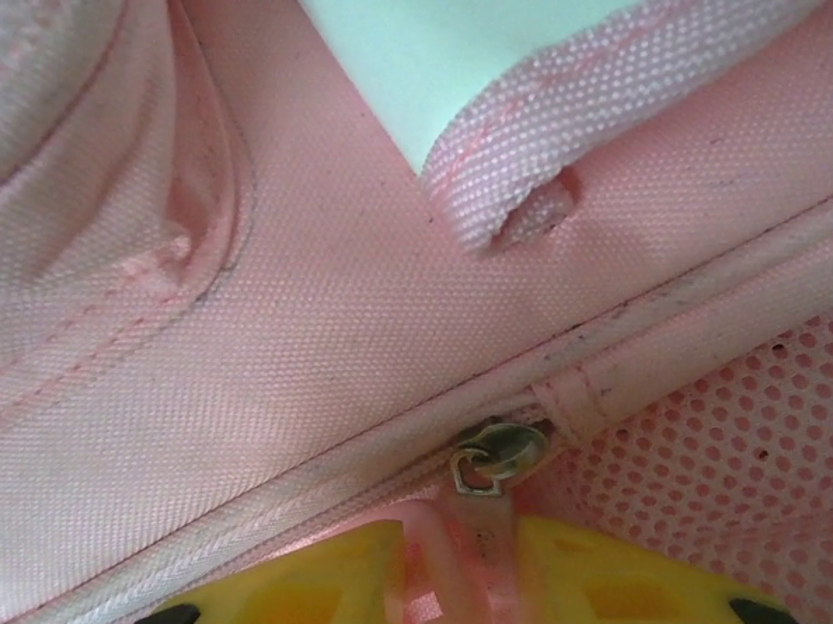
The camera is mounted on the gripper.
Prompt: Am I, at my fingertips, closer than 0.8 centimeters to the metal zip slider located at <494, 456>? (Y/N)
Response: N.

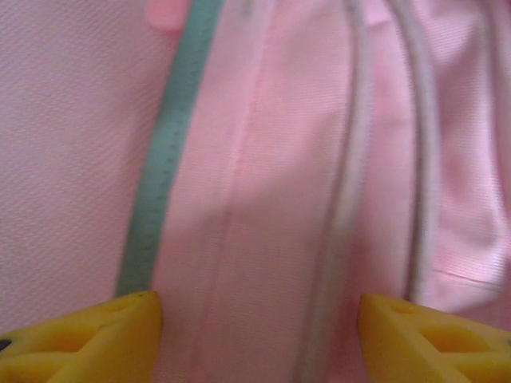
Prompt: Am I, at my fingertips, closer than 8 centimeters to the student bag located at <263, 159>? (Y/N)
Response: Y.

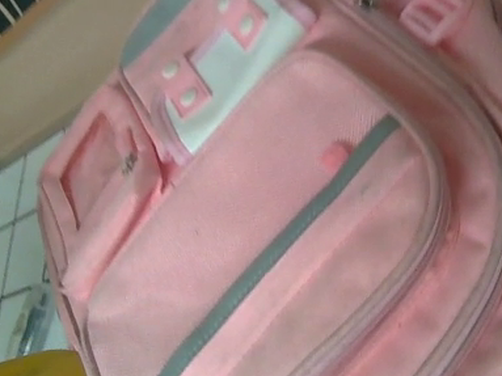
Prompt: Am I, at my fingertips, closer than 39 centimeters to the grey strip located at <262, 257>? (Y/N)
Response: Y.

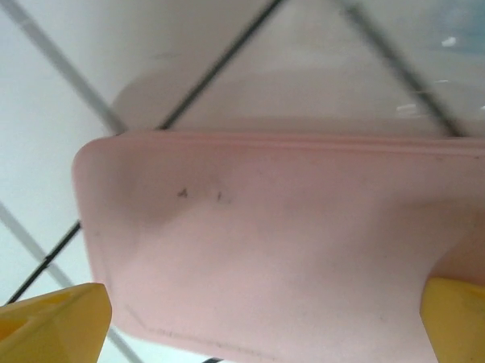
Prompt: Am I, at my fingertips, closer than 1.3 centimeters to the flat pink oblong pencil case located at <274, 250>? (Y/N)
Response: N.

